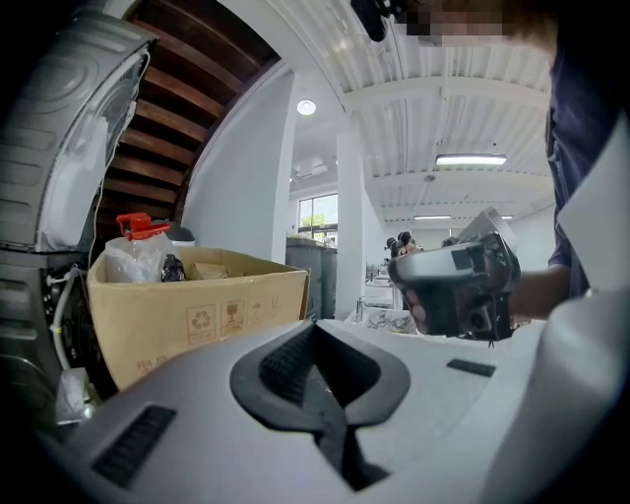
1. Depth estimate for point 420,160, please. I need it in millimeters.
roughly 2076mm
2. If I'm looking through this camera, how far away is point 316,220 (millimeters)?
roughly 4664mm
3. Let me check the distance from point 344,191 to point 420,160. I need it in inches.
roughly 77.8in
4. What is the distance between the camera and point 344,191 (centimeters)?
roughly 143.8cm
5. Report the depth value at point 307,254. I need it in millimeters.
roughly 1095mm
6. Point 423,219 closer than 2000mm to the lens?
no
